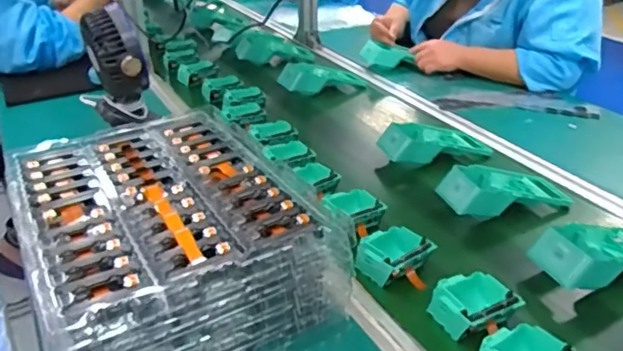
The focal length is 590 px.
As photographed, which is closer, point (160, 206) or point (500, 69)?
point (160, 206)

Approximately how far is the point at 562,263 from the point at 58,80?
1161 millimetres

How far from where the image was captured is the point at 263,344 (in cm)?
58.2

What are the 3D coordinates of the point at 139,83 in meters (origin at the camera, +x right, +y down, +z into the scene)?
(-0.282, -0.151, 0.986)

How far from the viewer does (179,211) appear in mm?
600

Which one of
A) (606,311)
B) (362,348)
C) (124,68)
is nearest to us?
(362,348)

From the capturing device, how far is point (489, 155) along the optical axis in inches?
40.36

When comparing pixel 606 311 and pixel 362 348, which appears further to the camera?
pixel 606 311

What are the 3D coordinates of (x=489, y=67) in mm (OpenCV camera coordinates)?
(422, -255, 1379)

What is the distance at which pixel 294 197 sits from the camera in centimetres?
61.5

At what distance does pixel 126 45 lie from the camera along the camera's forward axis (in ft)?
3.15

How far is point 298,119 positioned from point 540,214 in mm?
618

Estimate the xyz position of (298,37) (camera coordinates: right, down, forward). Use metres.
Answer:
(-0.035, -0.378, 1.629)

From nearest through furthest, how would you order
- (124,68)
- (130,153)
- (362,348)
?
(362,348), (130,153), (124,68)

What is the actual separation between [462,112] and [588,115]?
263 millimetres

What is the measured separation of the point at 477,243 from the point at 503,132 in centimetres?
43.2

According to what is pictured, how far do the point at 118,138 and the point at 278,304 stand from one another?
355 mm

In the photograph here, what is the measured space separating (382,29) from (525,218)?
74.9 centimetres

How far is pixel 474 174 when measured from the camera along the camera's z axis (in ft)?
2.92

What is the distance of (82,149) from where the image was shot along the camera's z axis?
0.76 m

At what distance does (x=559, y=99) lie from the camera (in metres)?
1.30

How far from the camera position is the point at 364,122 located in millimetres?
1317

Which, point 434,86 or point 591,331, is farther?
point 434,86
